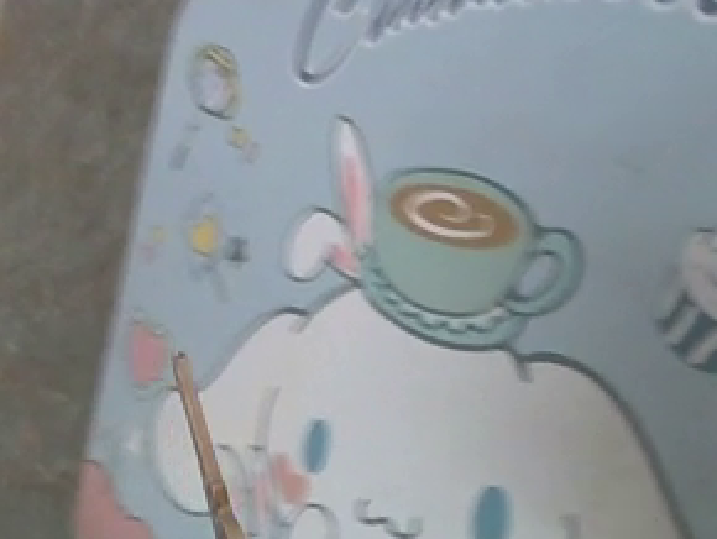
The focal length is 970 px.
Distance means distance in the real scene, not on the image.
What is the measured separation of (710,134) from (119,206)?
0.298m

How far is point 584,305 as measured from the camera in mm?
114

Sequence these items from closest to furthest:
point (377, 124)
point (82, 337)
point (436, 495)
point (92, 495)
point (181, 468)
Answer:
point (436, 495)
point (377, 124)
point (181, 468)
point (92, 495)
point (82, 337)

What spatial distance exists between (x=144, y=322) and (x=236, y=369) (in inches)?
1.35

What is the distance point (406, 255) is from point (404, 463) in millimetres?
29

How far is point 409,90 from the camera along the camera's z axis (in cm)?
14.2

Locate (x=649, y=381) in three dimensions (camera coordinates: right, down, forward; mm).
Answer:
(30, 12, 106)

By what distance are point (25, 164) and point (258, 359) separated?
336 millimetres

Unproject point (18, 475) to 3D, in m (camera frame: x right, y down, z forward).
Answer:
(-0.145, 0.088, 0.401)

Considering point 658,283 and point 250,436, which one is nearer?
point 658,283

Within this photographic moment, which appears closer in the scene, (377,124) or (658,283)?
(658,283)

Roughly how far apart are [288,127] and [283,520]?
0.064m

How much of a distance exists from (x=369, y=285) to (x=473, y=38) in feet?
0.123

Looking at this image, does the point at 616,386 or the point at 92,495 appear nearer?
the point at 616,386

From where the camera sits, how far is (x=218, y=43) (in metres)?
0.186

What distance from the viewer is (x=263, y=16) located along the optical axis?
6.87 inches

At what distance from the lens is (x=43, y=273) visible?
417 millimetres

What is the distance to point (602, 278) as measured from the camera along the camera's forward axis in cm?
11.2

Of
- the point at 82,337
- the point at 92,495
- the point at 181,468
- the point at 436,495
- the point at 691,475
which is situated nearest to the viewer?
the point at 691,475

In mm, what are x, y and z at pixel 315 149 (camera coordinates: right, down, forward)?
(-7, -19, 157)

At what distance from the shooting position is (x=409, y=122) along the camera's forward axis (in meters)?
0.141

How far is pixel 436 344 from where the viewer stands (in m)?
0.130

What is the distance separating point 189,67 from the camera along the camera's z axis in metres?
0.193
